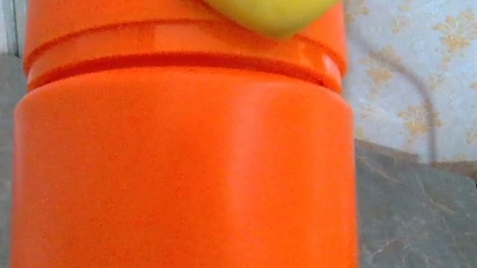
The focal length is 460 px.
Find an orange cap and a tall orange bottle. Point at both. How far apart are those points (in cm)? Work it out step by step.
Orange cap: at (113, 5), depth ≈ 5.4 cm
Tall orange bottle: at (185, 214), depth ≈ 4.9 cm
Offset in the image plane ≈ 2.6 cm
Depth offset = 5.4 - 4.9 = 0.5 cm
Total distance = √(offset in the image plane² + depth offset²) = √(2.6² + 0.5²) = 2.6 cm
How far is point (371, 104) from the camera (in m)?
0.64
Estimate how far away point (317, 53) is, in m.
0.06
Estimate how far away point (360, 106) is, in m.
0.64
